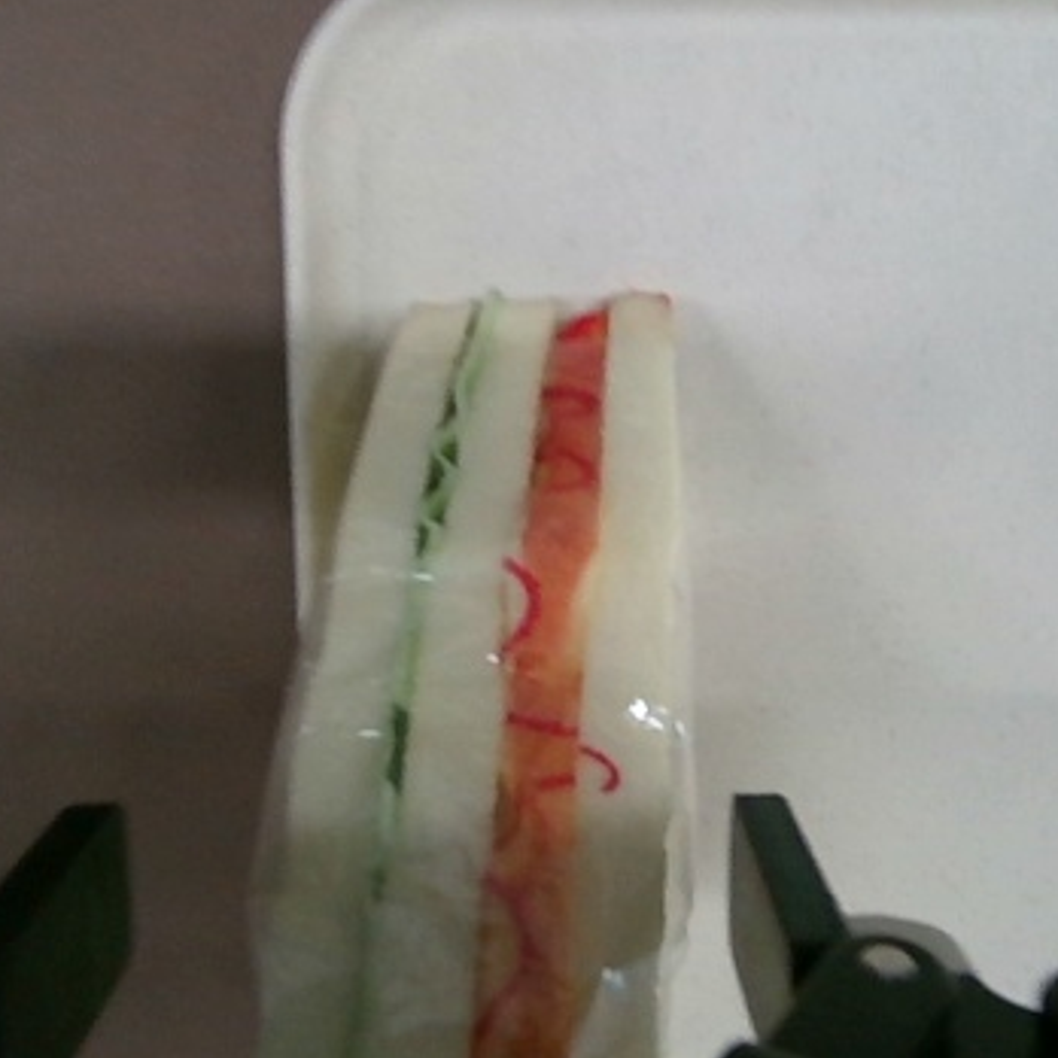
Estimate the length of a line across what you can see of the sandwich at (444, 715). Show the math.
Actual size ≈ 5.4 cm
Edges: (288, 712), (693, 720)
Apparent size = √((693 − 288)² + (720 − 712)²) = 405 px
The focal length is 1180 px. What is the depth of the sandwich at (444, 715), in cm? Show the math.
Distance from the camera = focal length × actual size ÷ apparent size = 1180 × 5.4 ÷ 405 = 15.7 cm
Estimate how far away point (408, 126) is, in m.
0.211
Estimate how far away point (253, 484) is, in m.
0.222
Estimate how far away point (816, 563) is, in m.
0.221
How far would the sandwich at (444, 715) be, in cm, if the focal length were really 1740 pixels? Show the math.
Distance from the camera = focal length × actual size ÷ apparent size = 1740 × 5.4 ÷ 405 = 23.2 cm
